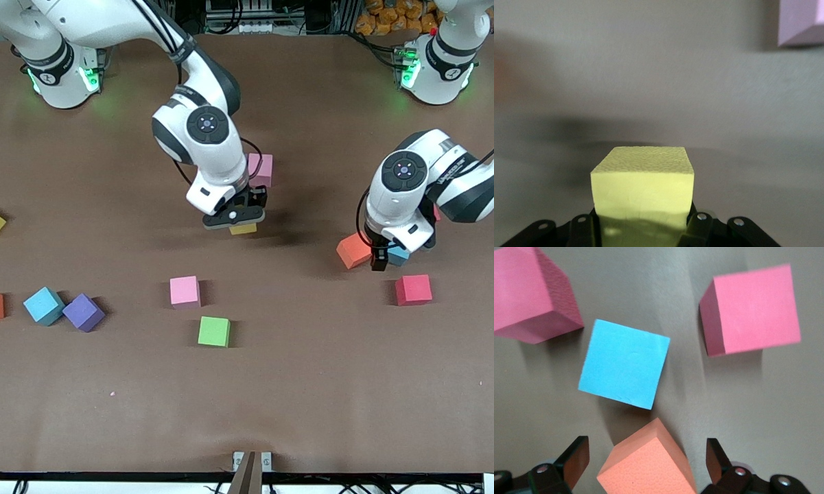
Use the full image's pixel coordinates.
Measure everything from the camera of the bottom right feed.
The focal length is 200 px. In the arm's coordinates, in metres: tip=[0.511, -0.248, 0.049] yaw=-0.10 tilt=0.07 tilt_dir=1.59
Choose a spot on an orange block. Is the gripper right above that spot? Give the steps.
Orange block: pixel (648, 466)
Where the gripper would land: (648, 447)
Offset right in the picture: about 0.001 m
Offset up in the picture: about -0.012 m
Picture right, in the arm's axes = (cos(yaw), sin(yaw)) = (cos(-0.10), sin(-0.10)) = (0.995, -0.100)
Picture up, in the arm's axes = (-sin(yaw), cos(yaw)) = (0.100, 0.995)
Move = offset right * picture right + offset up * picture up = 0.001 * (0.995, -0.100) + (-0.012) * (0.100, 0.995) = (0.000, -0.012) m
Target = tip + move = (0.511, -0.248) + (0.000, -0.012) = (0.511, -0.260) m
Distance to move = sqrt(0.000^2 + (-0.012)^2) = 0.012 m
Lined up (within 0.02 m)? 0.012 < 0.02, so yes
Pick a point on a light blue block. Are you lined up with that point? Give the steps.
Light blue block: pixel (623, 364)
Where the gripper would land: (648, 447)
Offset right in the picture: about -0.017 m
Offset up in the picture: about 0.070 m
Picture right, in the arm's axes = (cos(yaw), sin(yaw)) = (cos(-0.10), sin(-0.10)) = (0.995, -0.100)
Picture up, in the arm's axes = (-sin(yaw), cos(yaw)) = (0.100, 0.995)
Move = offset right * picture right + offset up * picture up = -0.017 * (0.995, -0.100) + 0.070 * (0.100, 0.995) = (-0.010, 0.071) m
Target = tip + move = (0.511, -0.248) + (-0.010, 0.071) = (0.501, -0.177) m
Distance to move = sqrt((-0.010)^2 + 0.071^2) = 0.072 m
Lined up (within 0.02 m)? 0.072 >= 0.02, so no
